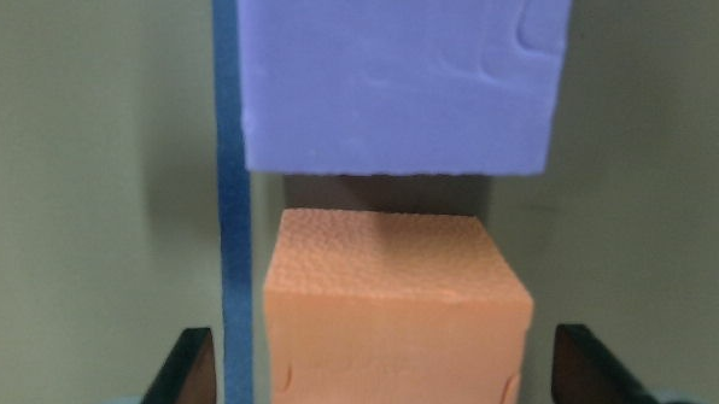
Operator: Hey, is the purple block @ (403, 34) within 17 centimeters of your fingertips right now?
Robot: Yes
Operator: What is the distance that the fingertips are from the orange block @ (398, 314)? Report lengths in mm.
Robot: Something like 40 millimeters.
